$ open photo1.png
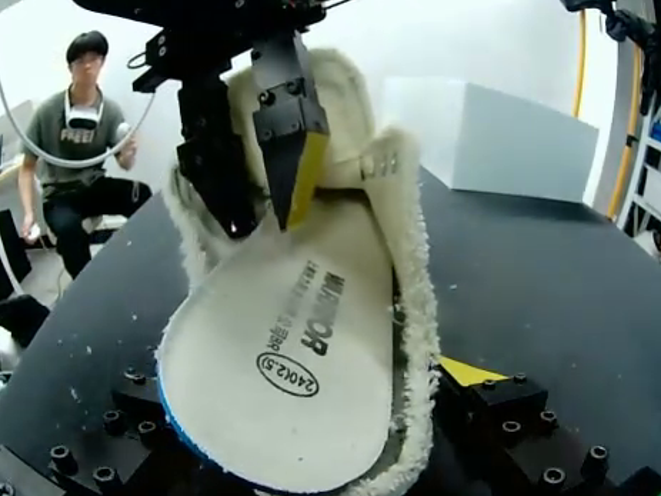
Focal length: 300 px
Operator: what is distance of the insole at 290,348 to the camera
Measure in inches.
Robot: 3.4 in
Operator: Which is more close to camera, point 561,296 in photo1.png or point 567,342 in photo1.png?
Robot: point 567,342 in photo1.png
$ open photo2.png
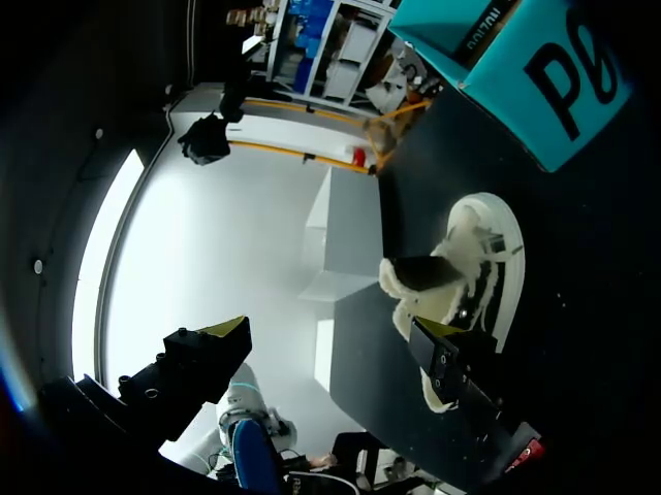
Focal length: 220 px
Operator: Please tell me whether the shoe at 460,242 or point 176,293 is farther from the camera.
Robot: point 176,293
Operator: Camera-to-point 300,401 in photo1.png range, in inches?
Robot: 2.9 in
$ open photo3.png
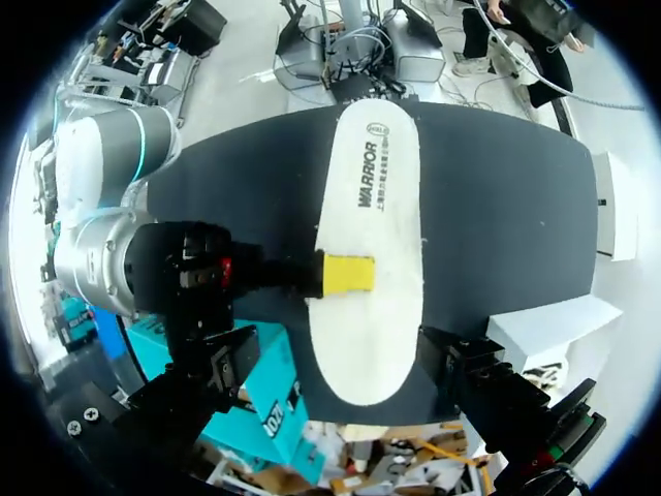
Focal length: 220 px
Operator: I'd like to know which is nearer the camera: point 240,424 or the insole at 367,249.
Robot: the insole at 367,249
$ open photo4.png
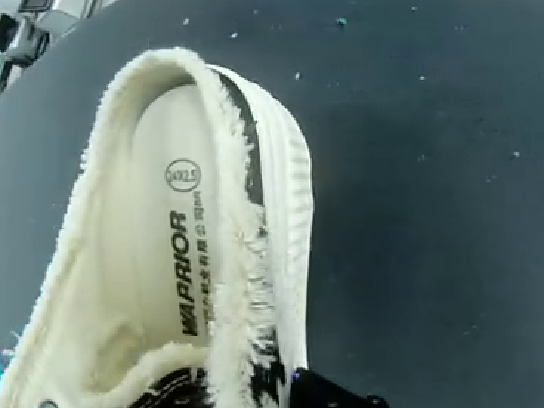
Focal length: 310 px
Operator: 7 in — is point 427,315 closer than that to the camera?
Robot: yes
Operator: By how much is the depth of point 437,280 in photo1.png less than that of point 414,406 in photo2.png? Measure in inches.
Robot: 2.8 in
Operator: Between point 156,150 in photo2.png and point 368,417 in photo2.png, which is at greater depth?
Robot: point 156,150 in photo2.png
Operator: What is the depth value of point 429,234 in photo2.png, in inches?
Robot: 13.6 in
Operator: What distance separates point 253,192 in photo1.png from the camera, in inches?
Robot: 5.4 in
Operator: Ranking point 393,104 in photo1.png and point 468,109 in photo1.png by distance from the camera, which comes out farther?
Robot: point 393,104 in photo1.png
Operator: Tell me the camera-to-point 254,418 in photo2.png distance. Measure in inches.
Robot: 9.8 in
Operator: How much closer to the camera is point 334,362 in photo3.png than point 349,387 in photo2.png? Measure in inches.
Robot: 15.0 in
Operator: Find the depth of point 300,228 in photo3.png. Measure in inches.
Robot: 14.0 in
